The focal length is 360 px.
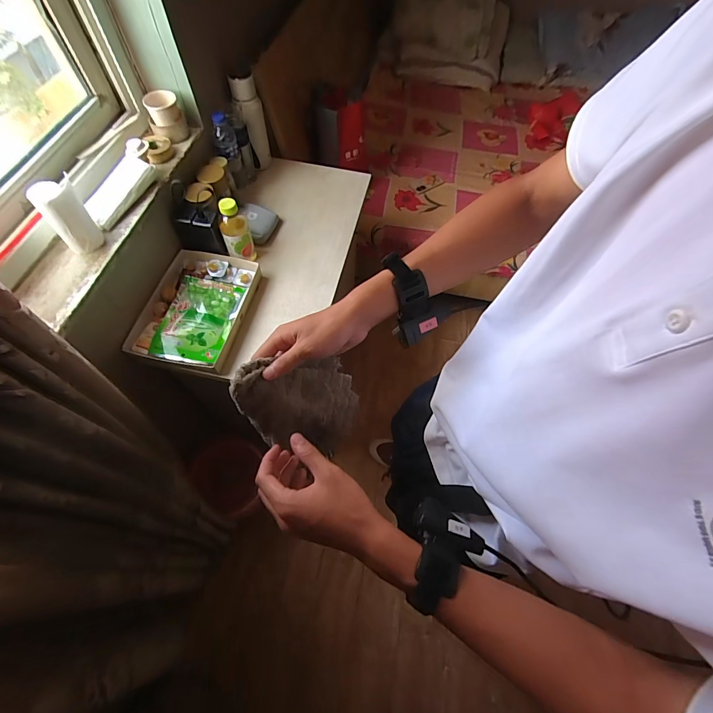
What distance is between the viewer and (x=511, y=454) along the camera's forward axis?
0.30 m

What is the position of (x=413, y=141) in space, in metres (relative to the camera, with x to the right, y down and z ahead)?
(0.260, -0.977, 1.648)

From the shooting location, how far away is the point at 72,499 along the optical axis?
0.51m

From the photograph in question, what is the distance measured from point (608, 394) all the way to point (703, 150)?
0.14 meters

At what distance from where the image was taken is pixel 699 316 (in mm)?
167

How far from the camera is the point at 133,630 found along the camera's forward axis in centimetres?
90.5

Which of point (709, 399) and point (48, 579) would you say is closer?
point (709, 399)

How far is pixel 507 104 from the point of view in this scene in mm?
1754

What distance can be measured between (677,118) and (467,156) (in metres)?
1.63

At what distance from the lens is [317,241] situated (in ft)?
3.30

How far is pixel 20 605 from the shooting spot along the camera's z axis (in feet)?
1.65

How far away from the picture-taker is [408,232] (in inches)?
56.00

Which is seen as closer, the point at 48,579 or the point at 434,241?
the point at 434,241

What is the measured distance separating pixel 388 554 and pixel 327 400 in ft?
0.60

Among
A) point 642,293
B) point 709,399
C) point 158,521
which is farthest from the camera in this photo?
point 158,521

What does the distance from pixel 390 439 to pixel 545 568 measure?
41.35 inches

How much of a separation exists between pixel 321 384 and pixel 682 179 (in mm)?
359

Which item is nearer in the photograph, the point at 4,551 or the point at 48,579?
the point at 4,551

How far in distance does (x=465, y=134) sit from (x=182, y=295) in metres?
1.51

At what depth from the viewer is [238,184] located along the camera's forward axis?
3.582 ft

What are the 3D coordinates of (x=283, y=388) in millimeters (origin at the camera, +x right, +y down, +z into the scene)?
(-86, 37, 423)

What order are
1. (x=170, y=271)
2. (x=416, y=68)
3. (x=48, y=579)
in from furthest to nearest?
(x=416, y=68)
(x=170, y=271)
(x=48, y=579)

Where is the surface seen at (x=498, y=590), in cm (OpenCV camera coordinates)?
(13.0, 21.4, 33.1)
